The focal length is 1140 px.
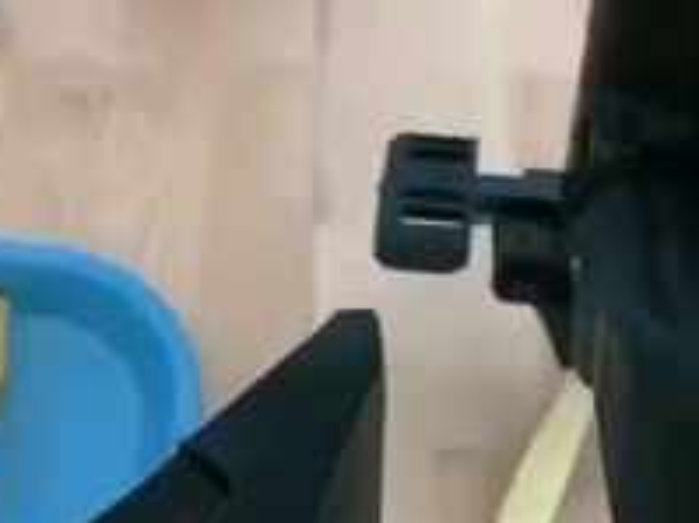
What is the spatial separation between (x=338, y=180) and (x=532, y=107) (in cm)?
11.0

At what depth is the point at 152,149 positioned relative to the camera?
0.51m

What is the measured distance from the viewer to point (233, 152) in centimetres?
51.1

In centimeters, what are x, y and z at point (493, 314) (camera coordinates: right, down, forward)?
(6.2, 2.2, 48.8)

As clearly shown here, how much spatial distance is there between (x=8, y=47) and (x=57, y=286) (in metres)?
0.14

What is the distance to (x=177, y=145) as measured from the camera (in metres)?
0.51

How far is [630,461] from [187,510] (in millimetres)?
43

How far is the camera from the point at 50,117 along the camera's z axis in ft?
1.66

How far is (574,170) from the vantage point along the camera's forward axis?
35.7 cm

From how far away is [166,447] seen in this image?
1.387 feet

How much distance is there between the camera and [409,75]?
0.55 m

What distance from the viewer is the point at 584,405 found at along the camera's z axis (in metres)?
0.47

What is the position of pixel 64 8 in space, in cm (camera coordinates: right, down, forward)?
(-13.6, -12.2, 53.9)

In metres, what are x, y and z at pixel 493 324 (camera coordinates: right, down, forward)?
(0.062, 0.026, 0.486)

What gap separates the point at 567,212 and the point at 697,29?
0.277 feet

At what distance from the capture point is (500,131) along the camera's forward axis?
21.23 inches

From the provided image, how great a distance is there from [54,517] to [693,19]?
0.918 feet
